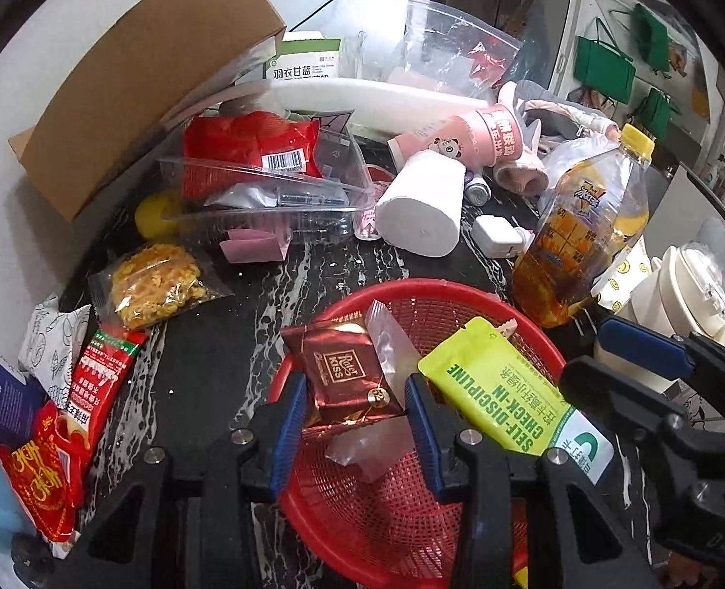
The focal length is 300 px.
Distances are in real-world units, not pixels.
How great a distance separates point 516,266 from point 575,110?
437 millimetres

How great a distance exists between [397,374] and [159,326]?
0.641ft

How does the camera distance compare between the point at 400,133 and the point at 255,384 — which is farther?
the point at 400,133

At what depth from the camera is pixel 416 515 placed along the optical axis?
0.467ft

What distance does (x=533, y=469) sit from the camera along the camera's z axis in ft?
0.206

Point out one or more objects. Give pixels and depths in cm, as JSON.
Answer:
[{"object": "red basket", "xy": [540, 348], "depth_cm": 17.1}, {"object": "red sauce sachet", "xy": [100, 387], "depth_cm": 15.2}, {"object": "corn snack bag", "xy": [156, 284], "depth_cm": 20.0}, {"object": "dark red chocolate packet", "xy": [342, 370], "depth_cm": 13.4}]

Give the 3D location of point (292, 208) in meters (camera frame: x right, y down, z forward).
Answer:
(-0.061, -0.076, 0.253)

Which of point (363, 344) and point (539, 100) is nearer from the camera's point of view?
point (363, 344)

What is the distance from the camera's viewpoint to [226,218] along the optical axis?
0.243 meters

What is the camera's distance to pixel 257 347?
0.208 meters

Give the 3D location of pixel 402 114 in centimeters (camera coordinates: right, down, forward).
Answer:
(5.5, -24.2, 34.8)

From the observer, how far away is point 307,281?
256mm

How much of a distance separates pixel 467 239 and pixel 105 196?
49.1 centimetres

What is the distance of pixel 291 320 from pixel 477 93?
431 mm

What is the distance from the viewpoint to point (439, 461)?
70mm

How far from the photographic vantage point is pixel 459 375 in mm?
151

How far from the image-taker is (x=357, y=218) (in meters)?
0.273

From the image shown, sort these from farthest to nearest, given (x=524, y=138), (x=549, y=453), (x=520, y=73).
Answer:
1. (x=520, y=73)
2. (x=524, y=138)
3. (x=549, y=453)
